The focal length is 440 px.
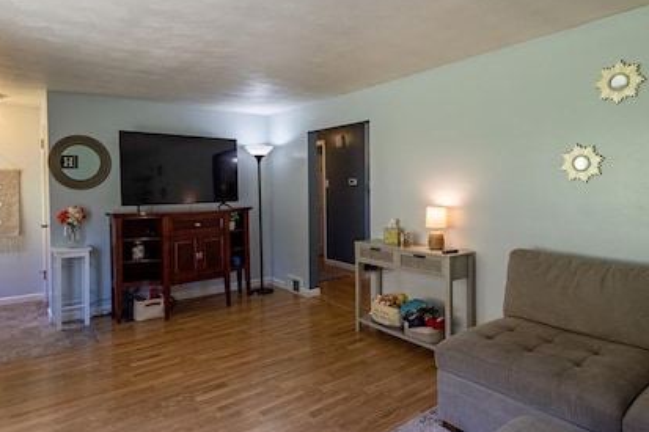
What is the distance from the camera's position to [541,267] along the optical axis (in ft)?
9.02

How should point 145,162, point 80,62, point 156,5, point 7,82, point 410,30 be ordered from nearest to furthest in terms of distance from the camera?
1. point 156,5
2. point 410,30
3. point 80,62
4. point 7,82
5. point 145,162

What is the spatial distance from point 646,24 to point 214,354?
3663mm

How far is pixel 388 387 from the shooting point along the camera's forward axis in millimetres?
2994

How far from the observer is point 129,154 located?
15.2 feet

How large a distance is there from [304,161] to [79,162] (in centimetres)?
240

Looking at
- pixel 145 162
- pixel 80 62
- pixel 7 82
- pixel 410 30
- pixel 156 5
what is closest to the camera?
pixel 156 5

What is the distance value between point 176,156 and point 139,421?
9.97ft

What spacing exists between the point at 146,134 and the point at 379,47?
2.91 metres

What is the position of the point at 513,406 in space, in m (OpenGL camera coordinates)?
(0.92, -0.92, -2.20)

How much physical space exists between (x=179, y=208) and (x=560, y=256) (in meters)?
4.00

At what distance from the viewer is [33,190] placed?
5146 mm

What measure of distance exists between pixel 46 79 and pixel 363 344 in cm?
358

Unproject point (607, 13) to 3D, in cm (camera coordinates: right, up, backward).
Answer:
(163, 118, -244)

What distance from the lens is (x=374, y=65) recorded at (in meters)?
3.41

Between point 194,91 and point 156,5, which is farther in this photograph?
point 194,91

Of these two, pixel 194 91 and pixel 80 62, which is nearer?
pixel 80 62

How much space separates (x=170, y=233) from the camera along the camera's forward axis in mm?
4492

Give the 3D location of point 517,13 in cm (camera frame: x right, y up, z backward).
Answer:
(110, 116, -241)

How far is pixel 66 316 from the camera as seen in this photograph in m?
4.50

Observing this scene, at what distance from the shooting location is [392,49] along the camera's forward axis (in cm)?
301

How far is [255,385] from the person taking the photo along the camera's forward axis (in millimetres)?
3037

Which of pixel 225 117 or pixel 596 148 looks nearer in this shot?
pixel 596 148
